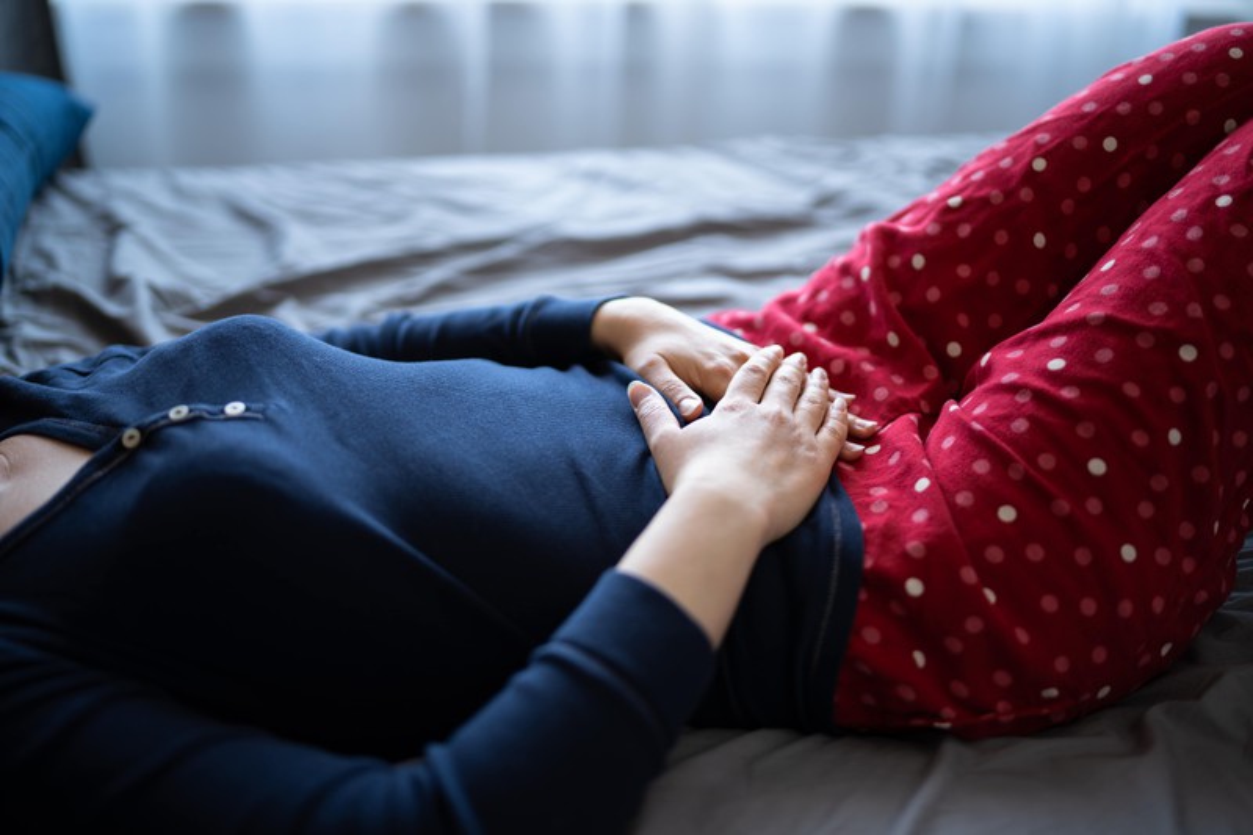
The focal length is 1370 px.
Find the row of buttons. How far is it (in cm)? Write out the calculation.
Position in the image: (177, 417)
Edges: (122, 437), (245, 403)
Apparent span = sqrt((245 - 122)^2 + (437 - 403)^2) = 128 px
Physical span ≈ 8.8 cm
Depth = focal length * physical span / apparent span = 1370 * 8.8 / 128 = 94.2 cm
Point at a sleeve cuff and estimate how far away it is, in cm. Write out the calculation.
Position in the image: (644, 644)
Edges: (591, 592), (700, 697)
Apparent span = sqrt((700 - 591)^2 + (697 - 592)^2) = 151 px
Physical span ≈ 9.3 cm
Depth = focal length * physical span / apparent span = 1370 * 9.3 / 151 = 84.4 cm
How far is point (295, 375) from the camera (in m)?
1.013
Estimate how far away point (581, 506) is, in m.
0.975
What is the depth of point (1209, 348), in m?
0.994
